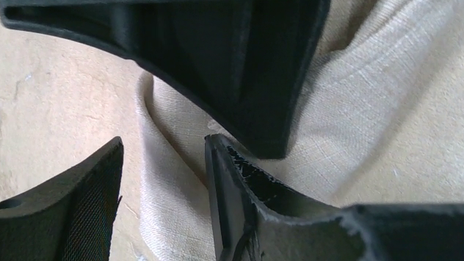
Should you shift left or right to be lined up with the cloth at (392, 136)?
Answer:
right
